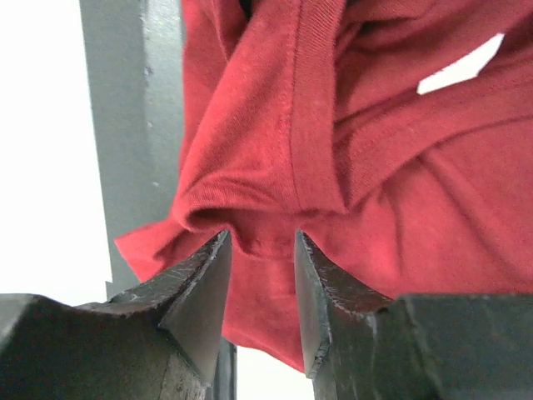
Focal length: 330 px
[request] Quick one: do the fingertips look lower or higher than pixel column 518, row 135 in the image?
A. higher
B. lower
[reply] B
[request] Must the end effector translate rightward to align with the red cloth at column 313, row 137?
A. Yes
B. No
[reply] A
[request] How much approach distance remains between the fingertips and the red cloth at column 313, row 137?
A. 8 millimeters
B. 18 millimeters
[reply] B
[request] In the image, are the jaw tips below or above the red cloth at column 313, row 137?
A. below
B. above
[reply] A
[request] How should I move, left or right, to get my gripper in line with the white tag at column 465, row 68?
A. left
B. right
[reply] B
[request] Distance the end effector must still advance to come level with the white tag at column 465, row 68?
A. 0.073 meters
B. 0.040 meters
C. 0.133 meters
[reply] A
